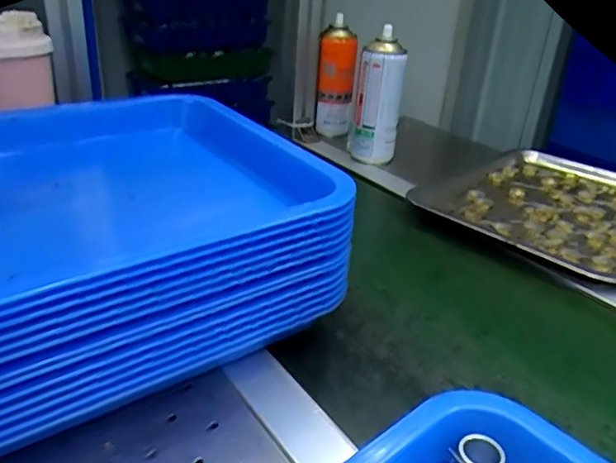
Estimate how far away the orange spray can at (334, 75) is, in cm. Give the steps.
Opposite edges: (341, 12), (331, 137)
Actual size ≈ 19.7 cm
Apparent size = √((341 - 331)² + (137 - 12)²) = 125 px
Focal length ≈ 540 px
Depth = focal length · actual size / apparent size = 540 · 19.7 / 125 = 85.1 cm
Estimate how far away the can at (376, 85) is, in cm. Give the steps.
Opposite edges: (388, 22), (368, 163)
Actual size ≈ 19.9 cm
Apparent size = √((388 - 368)² + (163 - 22)²) = 142 px
Depth = focal length · actual size / apparent size = 540 · 19.9 / 142 = 75.7 cm
